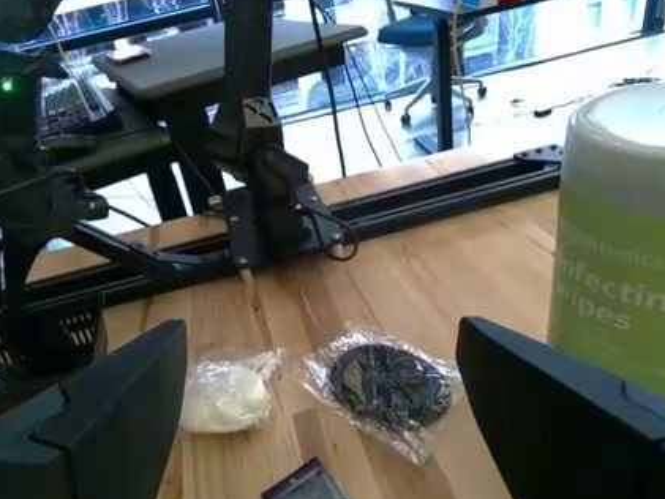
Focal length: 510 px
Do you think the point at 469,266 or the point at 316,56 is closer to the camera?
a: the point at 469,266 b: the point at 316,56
a
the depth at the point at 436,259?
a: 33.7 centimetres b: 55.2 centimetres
b
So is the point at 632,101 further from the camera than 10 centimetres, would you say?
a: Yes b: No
a
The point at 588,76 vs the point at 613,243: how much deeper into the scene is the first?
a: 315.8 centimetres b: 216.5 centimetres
a
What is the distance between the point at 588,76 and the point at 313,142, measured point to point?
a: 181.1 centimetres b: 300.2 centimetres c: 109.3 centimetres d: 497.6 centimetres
a
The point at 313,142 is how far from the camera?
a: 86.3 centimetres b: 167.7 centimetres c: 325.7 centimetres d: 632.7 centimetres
c
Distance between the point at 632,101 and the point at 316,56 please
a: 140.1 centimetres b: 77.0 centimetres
b
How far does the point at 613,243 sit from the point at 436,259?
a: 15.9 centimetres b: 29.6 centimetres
b
